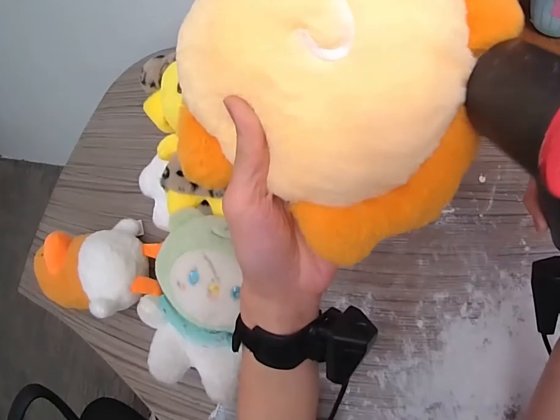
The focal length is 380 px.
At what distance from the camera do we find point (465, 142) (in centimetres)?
17.9

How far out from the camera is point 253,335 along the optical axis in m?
0.268

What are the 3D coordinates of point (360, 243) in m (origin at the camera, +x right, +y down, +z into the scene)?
(0.046, 0.020, 0.215)

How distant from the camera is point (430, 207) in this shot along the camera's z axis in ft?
0.656

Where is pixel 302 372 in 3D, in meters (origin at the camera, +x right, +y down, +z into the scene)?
(0.012, 0.135, 0.292)

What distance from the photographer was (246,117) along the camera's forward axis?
0.189m

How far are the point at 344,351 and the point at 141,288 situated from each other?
0.351m

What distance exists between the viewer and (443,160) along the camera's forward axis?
0.602 ft

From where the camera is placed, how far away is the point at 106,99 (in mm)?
882

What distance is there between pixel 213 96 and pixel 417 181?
0.402 ft

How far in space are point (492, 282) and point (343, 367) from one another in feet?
0.844

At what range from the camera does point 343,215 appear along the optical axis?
209 mm

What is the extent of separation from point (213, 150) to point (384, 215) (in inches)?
4.26

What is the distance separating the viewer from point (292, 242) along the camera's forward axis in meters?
0.231

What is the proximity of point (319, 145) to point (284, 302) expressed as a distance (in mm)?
115

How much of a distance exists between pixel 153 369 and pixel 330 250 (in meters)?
0.315

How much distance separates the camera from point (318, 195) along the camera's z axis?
0.668ft

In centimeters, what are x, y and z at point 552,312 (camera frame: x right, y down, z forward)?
(22.4, 10.1, 25.3)
